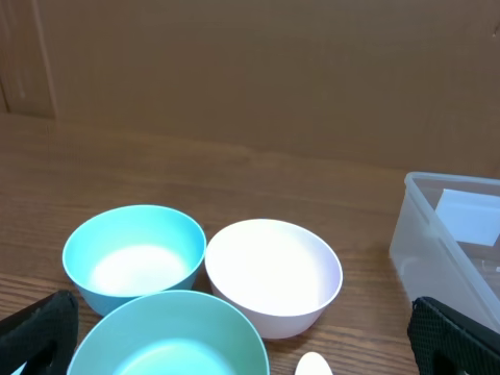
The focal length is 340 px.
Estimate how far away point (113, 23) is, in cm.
54.3
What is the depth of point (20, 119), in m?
0.631
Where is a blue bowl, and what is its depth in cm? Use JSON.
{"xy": [177, 332], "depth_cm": 25.8}
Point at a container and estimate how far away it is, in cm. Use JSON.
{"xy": [274, 271], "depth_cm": 34.2}
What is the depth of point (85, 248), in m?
0.309
